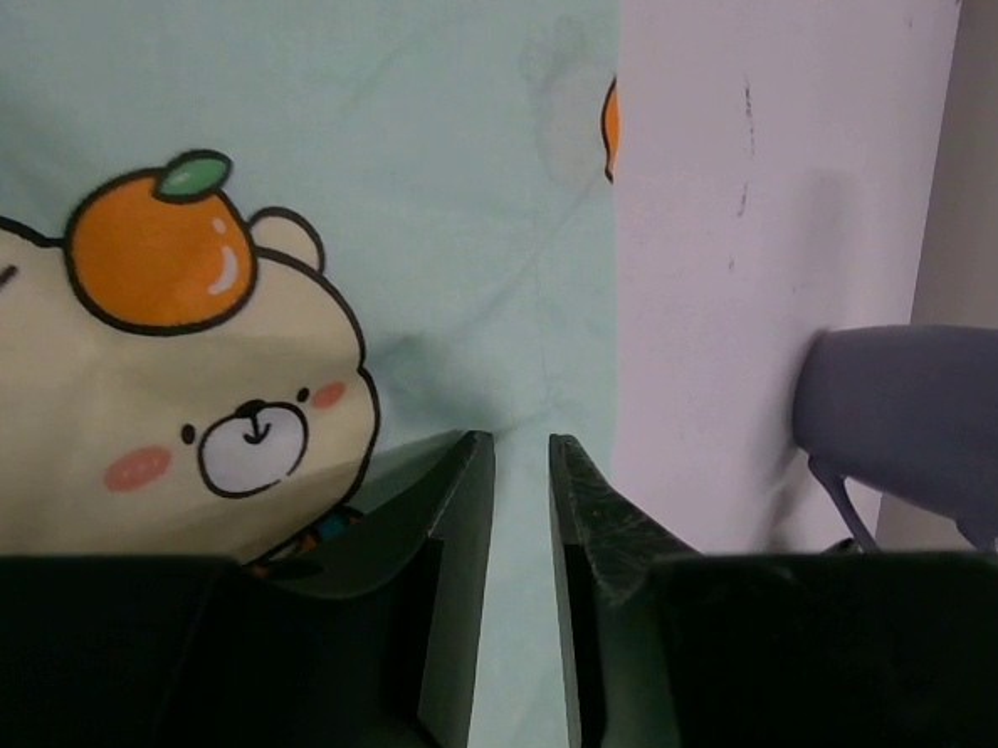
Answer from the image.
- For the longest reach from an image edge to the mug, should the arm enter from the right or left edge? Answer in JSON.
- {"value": "left"}
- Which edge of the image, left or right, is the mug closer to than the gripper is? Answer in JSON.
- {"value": "right"}
